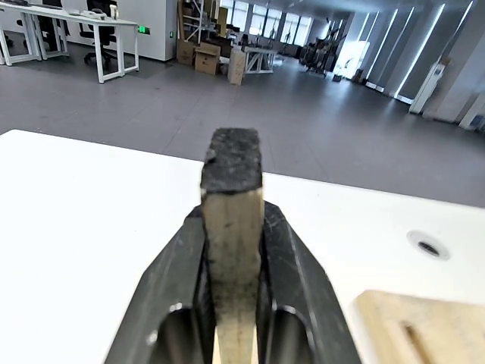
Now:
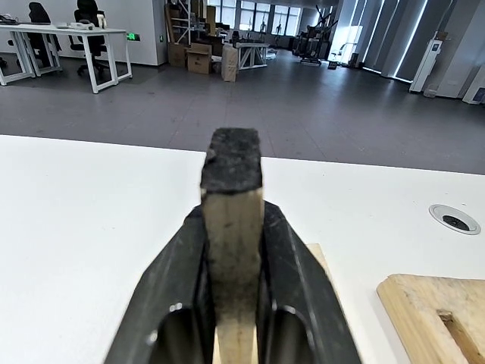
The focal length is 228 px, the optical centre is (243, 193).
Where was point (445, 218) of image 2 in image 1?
[420, 243]
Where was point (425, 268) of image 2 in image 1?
[397, 287]
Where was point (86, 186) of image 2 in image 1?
[109, 188]
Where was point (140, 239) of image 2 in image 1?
[159, 241]
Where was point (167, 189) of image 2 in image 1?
[180, 196]
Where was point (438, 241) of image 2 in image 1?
[412, 264]
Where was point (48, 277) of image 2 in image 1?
[82, 269]
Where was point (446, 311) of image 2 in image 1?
[408, 323]
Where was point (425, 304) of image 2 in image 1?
[392, 316]
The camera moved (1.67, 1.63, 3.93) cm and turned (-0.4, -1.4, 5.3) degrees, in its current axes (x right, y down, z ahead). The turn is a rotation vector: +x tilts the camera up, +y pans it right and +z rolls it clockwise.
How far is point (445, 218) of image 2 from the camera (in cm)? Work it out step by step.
Same point in image 1: (420, 243)
Lens distortion: small
With the camera's turn undone = (420, 243) rotated by (0.4, 1.4, -5.3) degrees = (433, 225)
Disparity in x = 433 - 445 = -12 px
Pixels from centre = 433 - 243 = 190 px
Depth = (focal length · move right - pixels from centre · move ahead) / disparity = (228 · 1.67 - 190 · 3.93) / (-12) = (380.76 - 746.7) / (-12) = -365.94 / (-12) = 30.5 cm
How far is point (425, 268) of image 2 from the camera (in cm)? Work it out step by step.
Same point in image 1: (397, 287)
Lens distortion: small
With the camera's turn undone = (397, 287) rotated by (0.4, 1.4, -5.3) degrees = (413, 272)
Disparity in x = 413 - 425 = -12 px
Pixels from centre = 413 - 243 = 170 px
Depth = (focal length · move right - pixels from centre · move ahead) / disparity = (228 · 1.67 - 170 · 3.93) / (-12) = (380.76 - 668.1) / (-12) = -287.34 / (-12) = 23.9 cm
